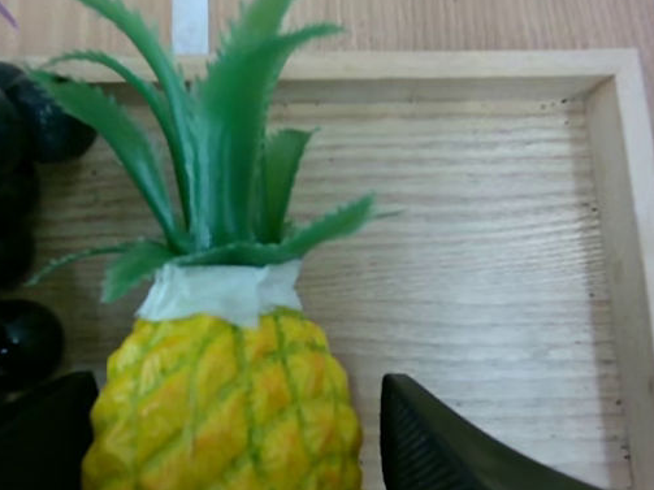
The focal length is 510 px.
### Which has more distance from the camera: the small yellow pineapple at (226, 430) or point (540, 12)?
point (540, 12)

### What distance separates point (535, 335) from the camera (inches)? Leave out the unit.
5.8

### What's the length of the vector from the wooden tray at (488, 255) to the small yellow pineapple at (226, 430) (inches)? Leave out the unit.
3.8

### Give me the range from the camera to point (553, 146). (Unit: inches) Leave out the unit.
6.2

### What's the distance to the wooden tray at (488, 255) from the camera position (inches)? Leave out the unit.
5.9

